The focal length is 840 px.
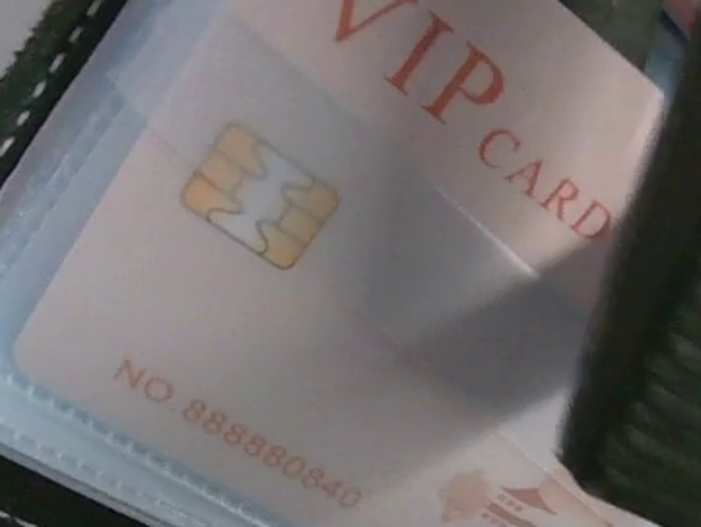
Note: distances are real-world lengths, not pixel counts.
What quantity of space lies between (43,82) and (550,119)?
0.150 ft

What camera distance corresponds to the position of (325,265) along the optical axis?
0.077m

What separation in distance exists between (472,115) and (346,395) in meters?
0.029

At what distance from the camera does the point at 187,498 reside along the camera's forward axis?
84 millimetres

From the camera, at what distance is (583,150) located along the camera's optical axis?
0.245 ft

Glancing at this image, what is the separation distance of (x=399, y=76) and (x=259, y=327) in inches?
1.02

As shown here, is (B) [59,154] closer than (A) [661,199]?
No

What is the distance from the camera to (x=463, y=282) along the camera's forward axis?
3.05 inches

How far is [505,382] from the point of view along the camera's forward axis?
0.081 m

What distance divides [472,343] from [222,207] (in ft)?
0.086

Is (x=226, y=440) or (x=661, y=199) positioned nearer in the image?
(x=661, y=199)

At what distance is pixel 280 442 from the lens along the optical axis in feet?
0.271

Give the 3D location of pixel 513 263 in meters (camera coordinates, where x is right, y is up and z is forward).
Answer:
(0.015, 0.000, 0.077)

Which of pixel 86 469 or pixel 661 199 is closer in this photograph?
pixel 661 199

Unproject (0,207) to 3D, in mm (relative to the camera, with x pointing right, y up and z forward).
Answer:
(-32, 5, 81)

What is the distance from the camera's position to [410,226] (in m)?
0.075

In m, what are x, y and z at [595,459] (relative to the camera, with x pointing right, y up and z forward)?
(0.018, -0.015, 0.061)

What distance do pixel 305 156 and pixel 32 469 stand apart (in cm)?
4.0

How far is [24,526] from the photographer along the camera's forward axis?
89 millimetres

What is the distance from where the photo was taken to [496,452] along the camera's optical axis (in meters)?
0.084
